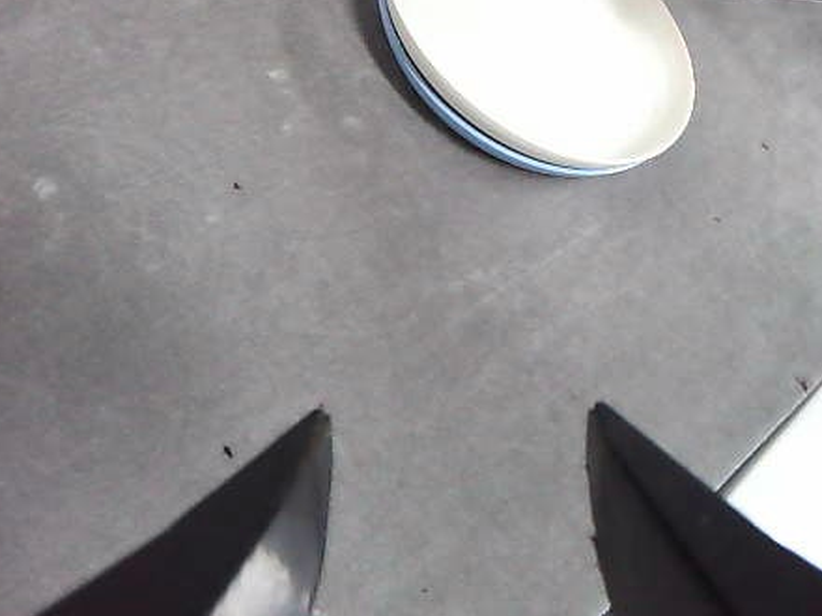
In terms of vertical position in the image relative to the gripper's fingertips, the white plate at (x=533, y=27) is further up.
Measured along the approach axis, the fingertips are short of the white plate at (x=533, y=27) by 42.5 cm.
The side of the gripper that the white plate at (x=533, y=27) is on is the right.
